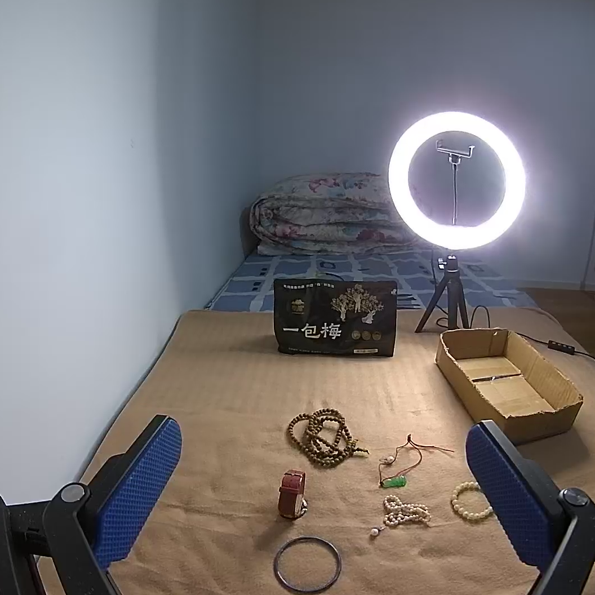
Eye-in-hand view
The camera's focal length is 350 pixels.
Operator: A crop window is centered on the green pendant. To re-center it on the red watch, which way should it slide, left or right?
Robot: left
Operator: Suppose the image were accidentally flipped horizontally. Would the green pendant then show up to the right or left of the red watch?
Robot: left
